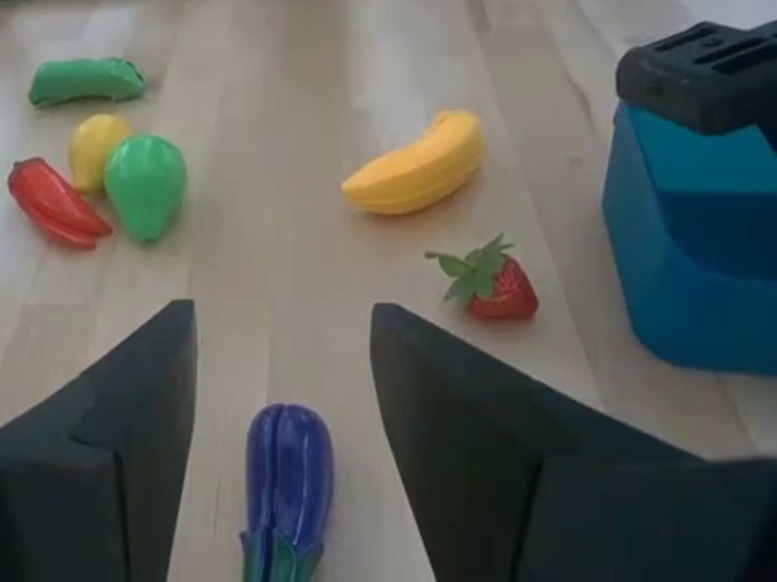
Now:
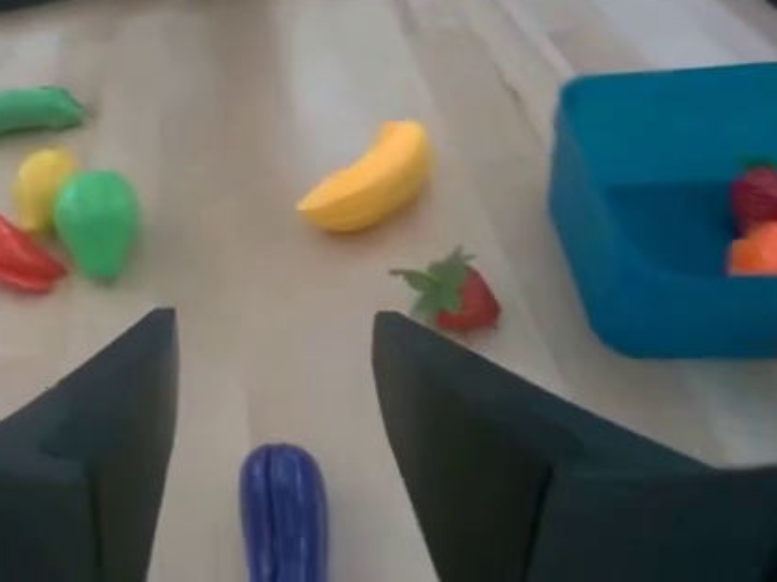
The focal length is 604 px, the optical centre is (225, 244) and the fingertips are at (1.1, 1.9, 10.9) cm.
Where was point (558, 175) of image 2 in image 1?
[613, 176]
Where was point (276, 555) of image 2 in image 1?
[276, 504]
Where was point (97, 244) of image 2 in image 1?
[143, 207]
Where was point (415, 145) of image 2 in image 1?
[468, 136]
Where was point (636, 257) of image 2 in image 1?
[689, 262]
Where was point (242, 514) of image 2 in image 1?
[248, 464]
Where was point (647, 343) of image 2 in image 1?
[690, 348]
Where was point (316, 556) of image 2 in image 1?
[318, 507]
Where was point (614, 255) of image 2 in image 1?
[663, 258]
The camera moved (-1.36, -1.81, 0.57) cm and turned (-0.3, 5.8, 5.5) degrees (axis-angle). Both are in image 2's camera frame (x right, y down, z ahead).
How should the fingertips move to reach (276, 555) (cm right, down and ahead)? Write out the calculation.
Same point in image 1: (276, 504)
Lens distortion: small
With the camera's turn undone = (276, 504) rotated by (0.3, -5.8, -5.5) degrees = (239, 496)
Shift in y = 496 - 555 = -59 px
Pixels from centre = 496 - 244 = 252 px
Depth = (focal length * move down - pixels from centre * move ahead) / shift = (604 * (-1.81) - 252 * 0.57) / (-59) = (-1093.24 - 143.64) / (-59) = -1236.88 / (-59) = 21.0 cm
Right of the camera = (x - centre x) * depth / focal length = (276 - 225) * 21.0 / 604 = 1.8 cm
Down from the camera = (y - centre y) * depth / focal length = (555 - 244) * 21.0 / 604 = 10.8 cm
Offset = (right, down, depth) - fingertips = (1.8, 10.8, 21.0) - (1.1, 1.9, 10.9) = (0.7, 8.9, 10.1) cm
If I closed now, would that point be between the fingertips? no
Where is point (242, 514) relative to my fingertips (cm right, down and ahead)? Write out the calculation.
Same point in image 1: (248, 464)
Lens distortion: small
With the camera's turn undone = (248, 464) rotated by (0.3, -5.8, -5.5) degrees = (208, 460)
Shift in y = 460 - 514 = -54 px
Pixels from centre = 460 - 244 = 216 px
Depth = (focal length * move down - pixels from centre * move ahead) / shift = (604 * (-1.81) - 216 * 0.57) / (-54) = (-1093.24 - 123.12) / (-54) = -1216.36 / (-54) = 22.5 cm
Right of the camera = (x - centre x) * depth / focal length = (242 - 225) * 22.5 / 604 = 0.6 cm
Down from the camera = (y - centre y) * depth / focal length = (514 - 244) * 22.5 / 604 = 10.1 cm
Offset = (right, down, depth) - fingertips = (0.6, 10.1, 22.5) - (1.1, 1.9, 10.9) = (-0.5, 8.2, 11.6) cm
If I closed now, would that point be between the fingertips? no
